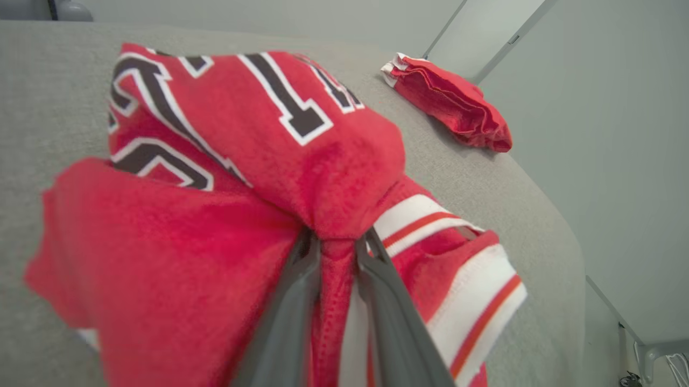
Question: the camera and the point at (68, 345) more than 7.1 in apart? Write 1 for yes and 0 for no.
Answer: 0

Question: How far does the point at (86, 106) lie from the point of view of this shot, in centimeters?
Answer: 13.2 cm

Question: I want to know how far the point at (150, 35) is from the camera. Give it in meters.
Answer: 0.200 m

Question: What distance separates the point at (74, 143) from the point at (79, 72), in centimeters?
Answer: 6.0 cm

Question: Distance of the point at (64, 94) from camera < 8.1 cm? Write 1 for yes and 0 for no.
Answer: 0

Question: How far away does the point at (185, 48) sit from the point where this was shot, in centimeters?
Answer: 21.3 cm

